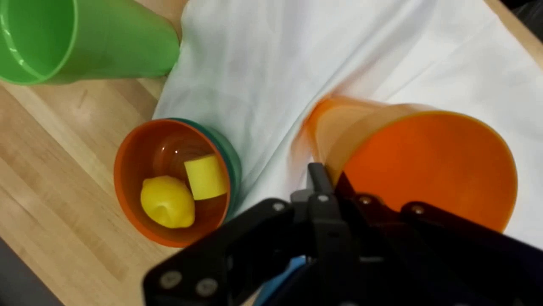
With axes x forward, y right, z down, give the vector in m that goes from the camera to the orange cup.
0.188, 0.095, 0.008

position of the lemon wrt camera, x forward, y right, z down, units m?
0.292, -0.098, 0.046

